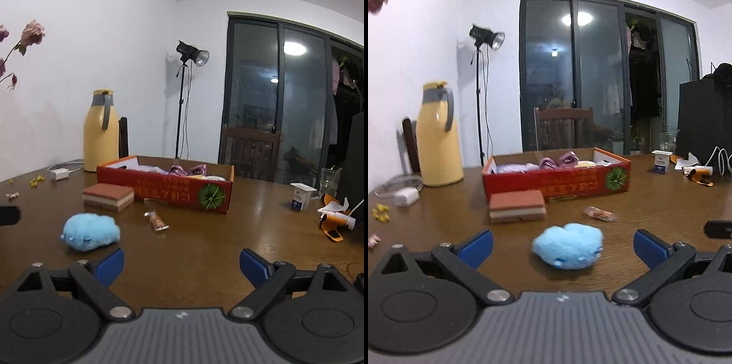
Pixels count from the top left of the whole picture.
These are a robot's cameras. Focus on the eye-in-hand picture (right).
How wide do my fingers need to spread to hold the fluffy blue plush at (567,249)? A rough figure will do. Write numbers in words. four inches
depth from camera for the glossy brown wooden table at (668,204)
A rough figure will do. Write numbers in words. seventeen inches
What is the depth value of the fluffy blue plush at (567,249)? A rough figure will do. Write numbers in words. ten inches
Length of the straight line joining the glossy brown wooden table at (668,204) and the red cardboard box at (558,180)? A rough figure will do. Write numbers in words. ten inches
